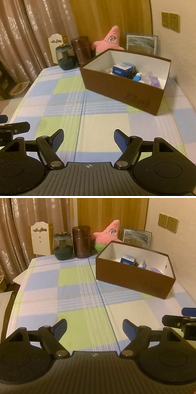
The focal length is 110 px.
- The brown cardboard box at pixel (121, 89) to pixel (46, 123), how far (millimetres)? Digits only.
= 314
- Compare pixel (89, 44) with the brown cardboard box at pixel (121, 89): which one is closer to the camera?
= brown cardboard box at pixel (121, 89)
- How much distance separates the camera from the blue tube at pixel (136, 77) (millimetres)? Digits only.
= 497
